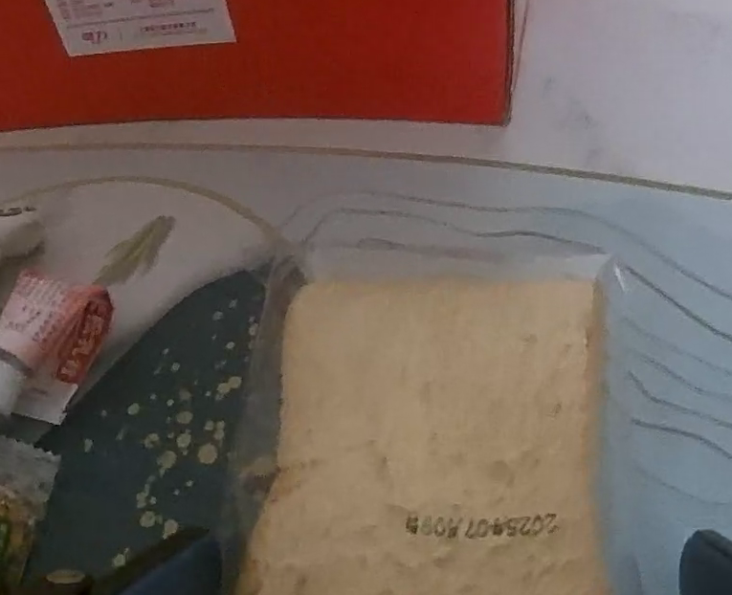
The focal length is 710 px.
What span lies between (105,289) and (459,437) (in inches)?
4.75

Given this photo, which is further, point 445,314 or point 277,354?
point 277,354

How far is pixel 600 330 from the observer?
0.535 ft

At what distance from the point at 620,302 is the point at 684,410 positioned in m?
0.039

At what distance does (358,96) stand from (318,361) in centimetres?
12.8

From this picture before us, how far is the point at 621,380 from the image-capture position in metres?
0.179

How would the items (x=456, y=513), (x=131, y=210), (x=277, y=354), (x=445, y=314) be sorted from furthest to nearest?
(x=131, y=210)
(x=277, y=354)
(x=445, y=314)
(x=456, y=513)

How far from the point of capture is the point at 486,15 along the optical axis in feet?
0.716

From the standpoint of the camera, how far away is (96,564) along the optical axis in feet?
0.542

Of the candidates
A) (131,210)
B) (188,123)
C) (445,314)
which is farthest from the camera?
(188,123)

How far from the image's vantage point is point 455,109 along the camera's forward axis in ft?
0.830

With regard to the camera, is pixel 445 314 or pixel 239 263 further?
pixel 239 263

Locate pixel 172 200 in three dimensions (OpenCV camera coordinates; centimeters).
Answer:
(-7.1, -3.6, 25.4)

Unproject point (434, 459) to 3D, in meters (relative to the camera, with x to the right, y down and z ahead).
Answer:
(0.014, 0.034, 0.147)

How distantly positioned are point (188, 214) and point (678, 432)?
0.175 metres

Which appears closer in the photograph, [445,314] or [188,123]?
[445,314]

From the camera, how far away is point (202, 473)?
0.587ft

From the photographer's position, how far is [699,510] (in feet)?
0.499

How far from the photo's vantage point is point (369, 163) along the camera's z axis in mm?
250

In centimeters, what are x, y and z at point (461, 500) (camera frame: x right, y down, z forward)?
(1.9, 4.1, 13.9)

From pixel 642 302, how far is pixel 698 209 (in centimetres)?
4.9

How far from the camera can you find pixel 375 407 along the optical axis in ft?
0.518

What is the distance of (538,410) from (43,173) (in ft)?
0.771
